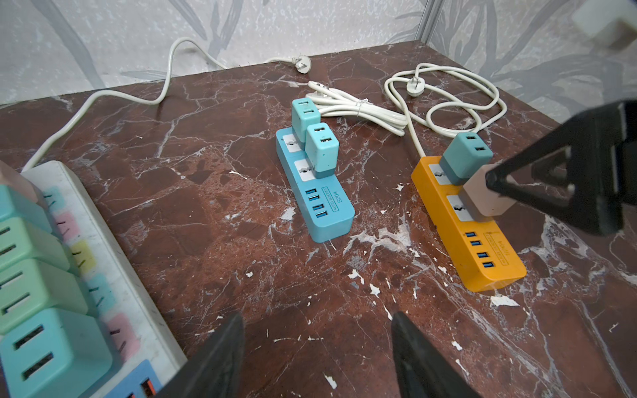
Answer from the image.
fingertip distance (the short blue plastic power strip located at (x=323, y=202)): 16 centimetres
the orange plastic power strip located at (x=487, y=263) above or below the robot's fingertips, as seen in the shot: above
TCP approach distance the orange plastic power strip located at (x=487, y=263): 11 centimetres
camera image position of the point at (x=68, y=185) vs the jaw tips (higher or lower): higher
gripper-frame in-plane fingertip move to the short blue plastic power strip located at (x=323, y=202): right by 1 centimetre, down by 3 centimetres
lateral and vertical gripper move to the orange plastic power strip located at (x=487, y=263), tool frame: right by 17 centimetres, then down by 7 centimetres
